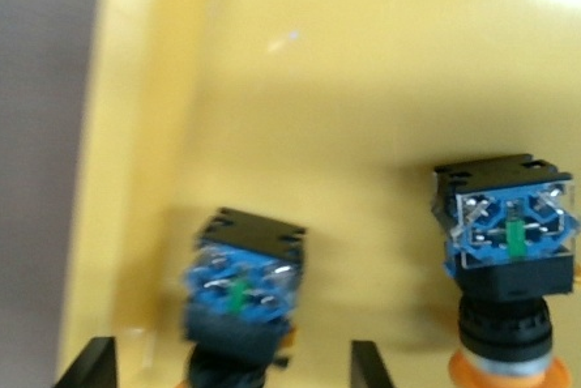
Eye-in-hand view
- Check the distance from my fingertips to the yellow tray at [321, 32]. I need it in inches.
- 4.3 in
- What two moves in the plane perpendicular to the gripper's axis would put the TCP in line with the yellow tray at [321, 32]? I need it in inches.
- right by 1.1 in, up by 4.2 in
